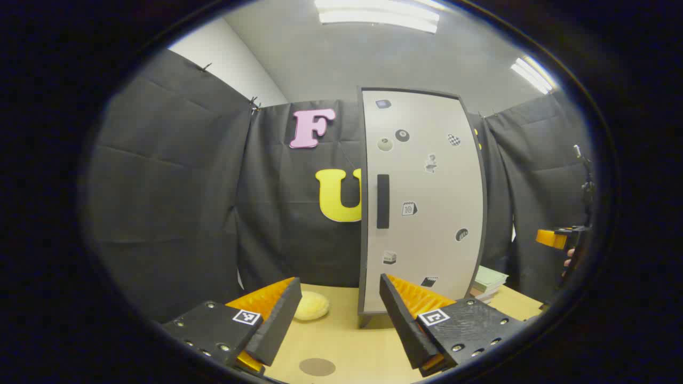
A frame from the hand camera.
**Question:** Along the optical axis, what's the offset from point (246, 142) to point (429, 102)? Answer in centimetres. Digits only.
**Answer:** -57.1

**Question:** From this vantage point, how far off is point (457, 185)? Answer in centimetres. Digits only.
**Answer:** 43.3

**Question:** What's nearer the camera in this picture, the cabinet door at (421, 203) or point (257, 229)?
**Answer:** cabinet door at (421, 203)

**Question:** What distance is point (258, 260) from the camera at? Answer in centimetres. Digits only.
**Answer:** 89.4

